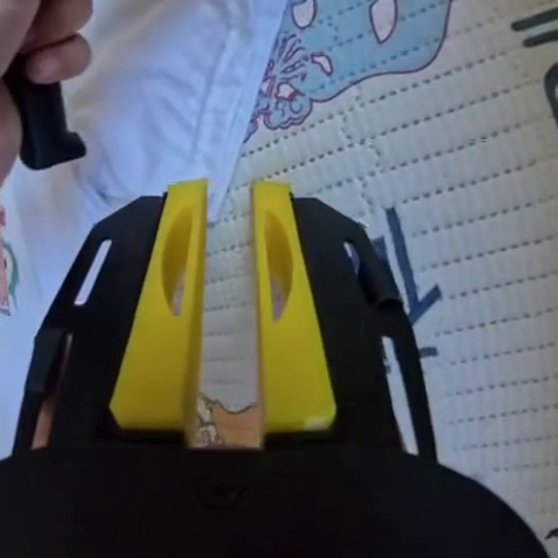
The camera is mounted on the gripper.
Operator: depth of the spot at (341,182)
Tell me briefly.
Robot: Somewhere near 5.6 inches.
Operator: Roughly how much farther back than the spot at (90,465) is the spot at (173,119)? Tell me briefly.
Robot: Estimated 4.6 inches.
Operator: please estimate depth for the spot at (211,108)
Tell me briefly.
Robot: Roughly 6.2 inches from the viewpoint.
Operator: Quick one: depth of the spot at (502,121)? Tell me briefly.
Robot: Maybe 4.5 inches.
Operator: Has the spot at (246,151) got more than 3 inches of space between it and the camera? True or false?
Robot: true
